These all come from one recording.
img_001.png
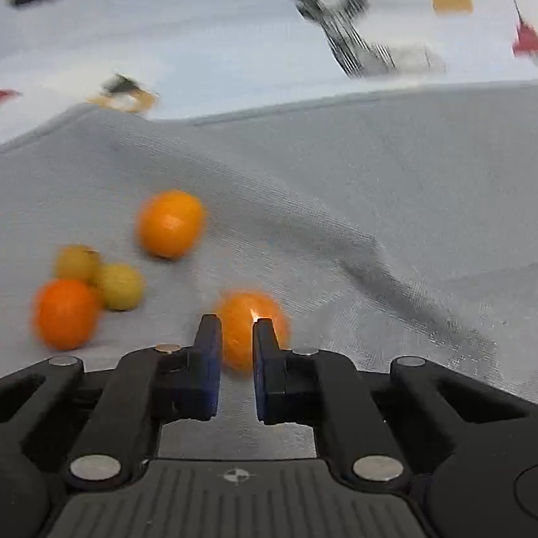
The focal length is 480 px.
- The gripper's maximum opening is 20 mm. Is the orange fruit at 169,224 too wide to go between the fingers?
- yes
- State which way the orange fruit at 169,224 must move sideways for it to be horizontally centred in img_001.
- right
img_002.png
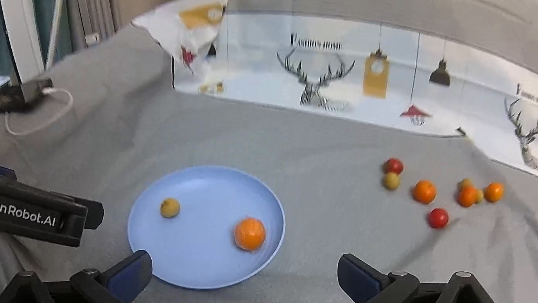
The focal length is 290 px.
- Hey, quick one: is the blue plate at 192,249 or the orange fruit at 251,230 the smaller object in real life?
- the orange fruit
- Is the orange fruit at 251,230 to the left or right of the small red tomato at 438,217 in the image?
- left
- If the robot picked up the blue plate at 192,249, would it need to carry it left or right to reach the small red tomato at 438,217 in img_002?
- right
